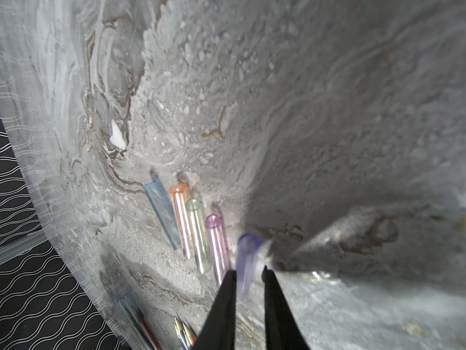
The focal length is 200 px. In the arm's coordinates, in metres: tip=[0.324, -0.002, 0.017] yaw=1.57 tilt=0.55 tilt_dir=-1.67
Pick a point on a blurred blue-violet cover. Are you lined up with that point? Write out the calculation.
Blurred blue-violet cover: pixel (246, 260)
Where the gripper would land: (265, 266)
Gap right in the picture ≈ -0.010 m
Gap up in the picture ≈ 0.001 m
Picture right, in the arm's axes = (cos(yaw), sin(yaw)) = (cos(1.57), sin(1.57)) = (0.001, 1.000)
Picture up, in the arm's axes = (-sin(yaw), cos(yaw)) = (-1.000, 0.001)
Move = gap right × picture right + gap up × picture up = -0.010 × (0.001, 1.000) + 0.001 × (-1.000, 0.001) = (-0.001, -0.010) m
Goal = tip + move = (0.324, -0.002) + (-0.001, -0.010) = (0.323, -0.012) m
Distance to move = √((-0.001)² + (-0.010)²) = 0.010 m
Lined up (within 0.02 m)? 0.010 < 0.02, so yes
